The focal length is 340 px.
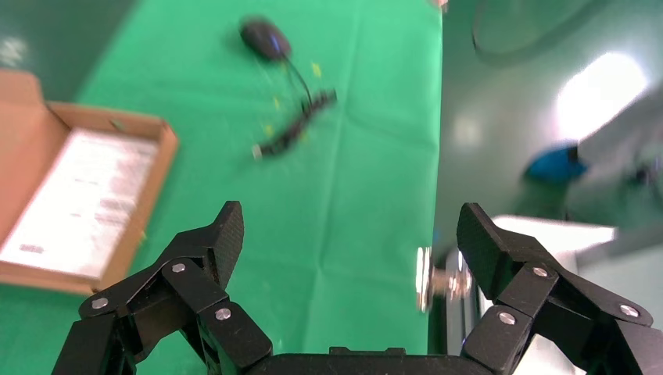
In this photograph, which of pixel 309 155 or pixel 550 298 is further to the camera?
pixel 309 155

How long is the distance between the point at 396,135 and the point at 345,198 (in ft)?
0.455

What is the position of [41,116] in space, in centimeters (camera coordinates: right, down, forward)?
(-39.8, -10.3, 46.1)

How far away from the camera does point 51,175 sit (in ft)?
1.559

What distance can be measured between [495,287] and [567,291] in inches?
0.97

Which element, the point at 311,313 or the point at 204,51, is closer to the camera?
the point at 311,313

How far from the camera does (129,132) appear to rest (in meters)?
0.504

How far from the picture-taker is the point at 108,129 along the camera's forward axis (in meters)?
0.505

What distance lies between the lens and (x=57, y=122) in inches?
19.12

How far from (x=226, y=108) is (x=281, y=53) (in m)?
0.142

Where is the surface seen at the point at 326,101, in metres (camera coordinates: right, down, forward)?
(-0.010, -0.148, 0.561)

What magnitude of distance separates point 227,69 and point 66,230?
0.341m

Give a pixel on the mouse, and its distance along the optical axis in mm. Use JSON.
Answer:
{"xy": [264, 37], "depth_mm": 588}

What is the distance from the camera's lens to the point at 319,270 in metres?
0.443

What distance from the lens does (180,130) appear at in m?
0.524

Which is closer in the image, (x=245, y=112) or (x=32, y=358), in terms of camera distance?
(x=32, y=358)

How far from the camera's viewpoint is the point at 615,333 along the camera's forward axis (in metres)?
0.086

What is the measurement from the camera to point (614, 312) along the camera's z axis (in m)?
0.090
